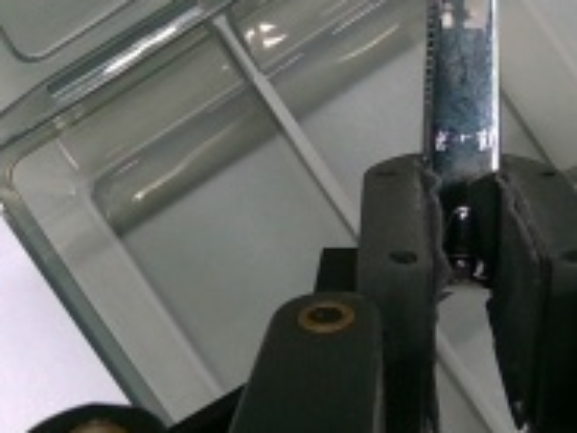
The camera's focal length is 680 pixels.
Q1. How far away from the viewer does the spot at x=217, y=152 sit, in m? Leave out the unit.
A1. 0.164

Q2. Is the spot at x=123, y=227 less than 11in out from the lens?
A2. yes

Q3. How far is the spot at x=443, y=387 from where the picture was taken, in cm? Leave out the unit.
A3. 15.5

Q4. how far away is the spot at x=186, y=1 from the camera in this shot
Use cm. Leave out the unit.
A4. 12.8

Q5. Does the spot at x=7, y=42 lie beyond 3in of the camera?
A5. yes

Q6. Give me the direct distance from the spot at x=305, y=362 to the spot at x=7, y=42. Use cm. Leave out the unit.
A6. 11.4

